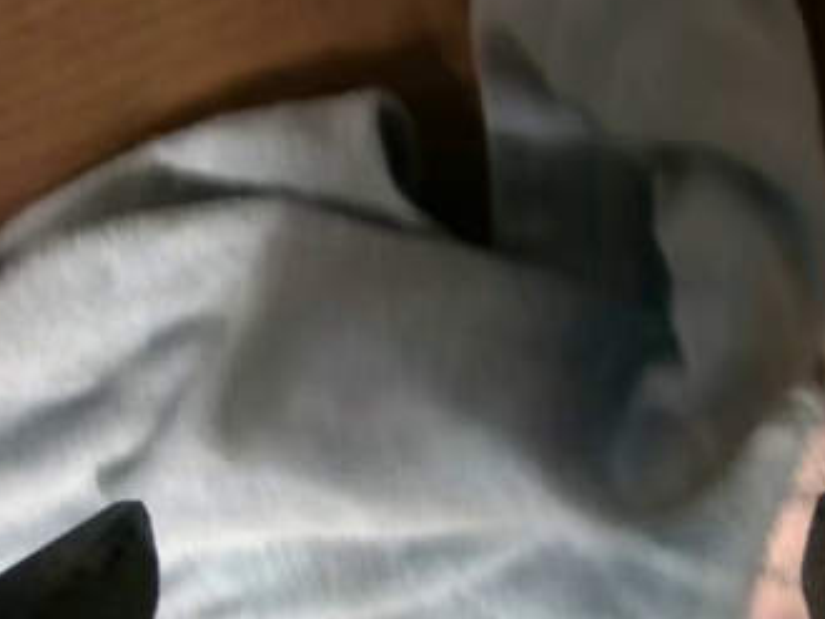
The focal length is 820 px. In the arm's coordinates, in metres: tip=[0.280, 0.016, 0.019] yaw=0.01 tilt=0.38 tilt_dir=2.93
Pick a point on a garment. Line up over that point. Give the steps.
Garment: pixel (450, 442)
Where the gripper would land: (511, 498)
Gap right in the image ≈ -0.009 m
Gap up in the image ≈ 0.006 m
Image right, in the arm's axes = (cos(yaw), sin(yaw)) = (cos(0.01), sin(0.01)) = (1.000, 0.010)
Image up, in the arm's axes = (-sin(yaw), cos(yaw)) = (-0.010, 1.000)
Move = gap right × image right + gap up × image up = -0.009 × (1.000, 0.010) + 0.006 × (-0.010, 1.000) = (-0.009, 0.006) m
New position = tip + move = (0.280, 0.016) + (-0.009, 0.006) = (0.271, 0.022) m
Distance to move = √((-0.009)² + 0.006²) = 0.011 m
Lined up before the move (within 0.02 m)? 0.011 < 0.02, so yes
